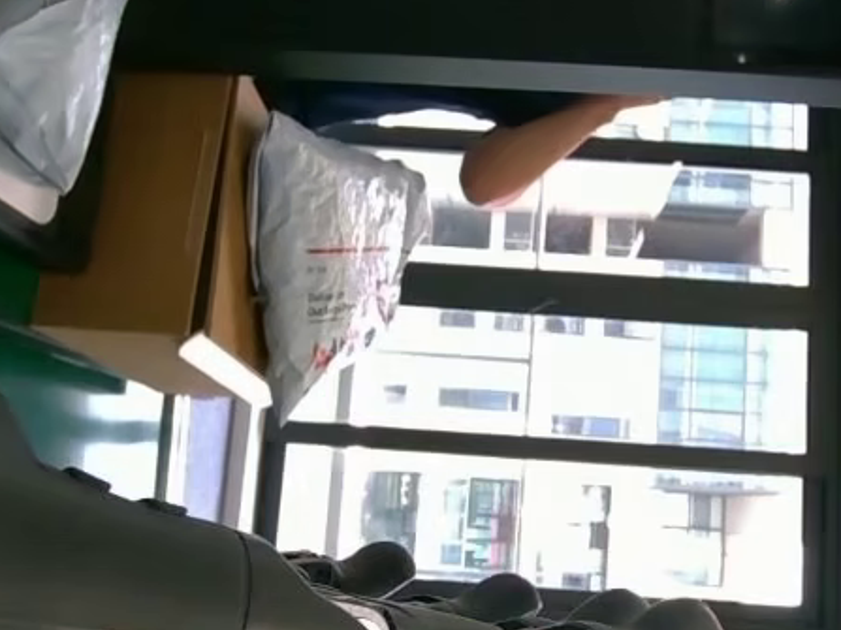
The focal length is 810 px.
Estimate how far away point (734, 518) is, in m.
3.262
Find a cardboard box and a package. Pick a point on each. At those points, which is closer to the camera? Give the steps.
Cardboard box: pixel (158, 315), depth ≈ 57.3 cm
Package: pixel (343, 220), depth ≈ 67.6 cm
Comparison: 57.3 < 67.6
Closer to the camera: cardboard box
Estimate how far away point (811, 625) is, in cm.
312.4
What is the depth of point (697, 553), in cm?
327.1
